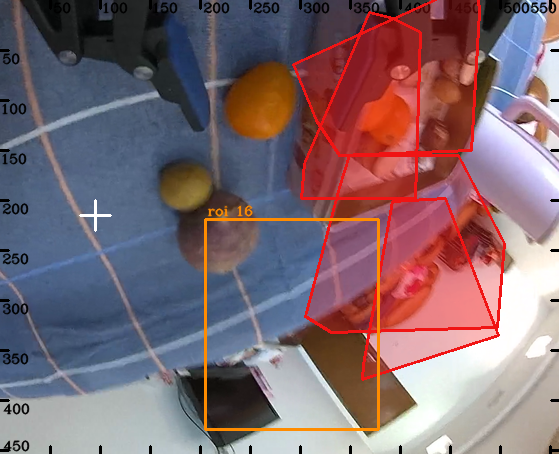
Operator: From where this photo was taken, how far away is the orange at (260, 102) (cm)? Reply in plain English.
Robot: Estimated at 11.3 centimetres.
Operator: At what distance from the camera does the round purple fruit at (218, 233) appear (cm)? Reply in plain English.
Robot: 14.1 centimetres.
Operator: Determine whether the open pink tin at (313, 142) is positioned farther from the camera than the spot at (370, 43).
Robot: Yes.
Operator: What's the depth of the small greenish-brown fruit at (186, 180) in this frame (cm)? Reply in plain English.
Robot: It's roughly 13.2 centimetres from the lens.
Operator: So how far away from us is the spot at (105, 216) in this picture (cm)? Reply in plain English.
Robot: Maybe 13.7 centimetres.
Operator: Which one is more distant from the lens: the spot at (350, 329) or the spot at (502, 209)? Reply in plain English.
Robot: the spot at (350, 329)
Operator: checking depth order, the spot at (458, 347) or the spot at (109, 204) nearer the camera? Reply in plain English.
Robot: The spot at (109, 204) is nearer.
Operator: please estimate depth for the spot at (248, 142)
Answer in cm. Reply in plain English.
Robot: I'd say 15.6 centimetres.
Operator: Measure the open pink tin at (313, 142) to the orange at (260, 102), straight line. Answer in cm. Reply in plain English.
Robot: I'd say 5.4 centimetres.
